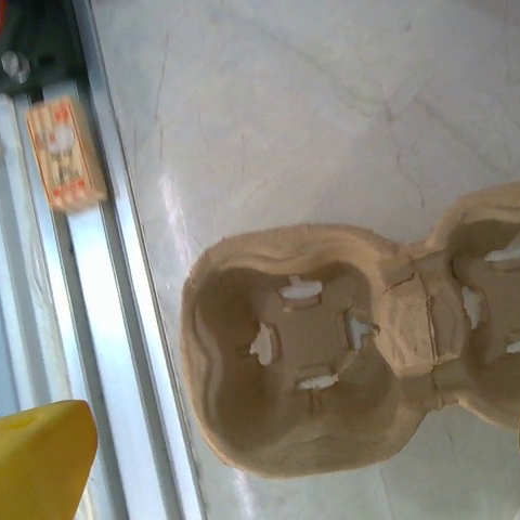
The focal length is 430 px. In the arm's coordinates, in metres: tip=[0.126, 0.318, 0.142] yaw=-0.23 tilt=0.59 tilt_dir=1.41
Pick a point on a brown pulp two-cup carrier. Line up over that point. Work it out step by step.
Brown pulp two-cup carrier: pixel (391, 347)
Going straight down, the gripper lands at: (318, 361)
Offset right in the picture ~ 0.032 m
Offset up in the picture ~ 0.009 m
Picture right, in the arm's axes = (cos(yaw), sin(yaw)) = (cos(-0.23), sin(-0.23)) = (0.974, -0.228)
Picture up, in the arm's axes = (-sin(yaw), cos(yaw)) = (0.228, 0.974)
Move = offset right * picture right + offset up * picture up = 0.032 * (0.974, -0.228) + 0.009 * (0.228, 0.974) = (0.033, 0.001) m
New position = tip + move = (0.126, 0.318) + (0.033, 0.001) = (0.159, 0.319) m
Length of the move = sqrt(0.033**2 + 0.001**2) = 0.033 m
Lined up already (within 0.02 m)? 0.033 >= 0.02, so no
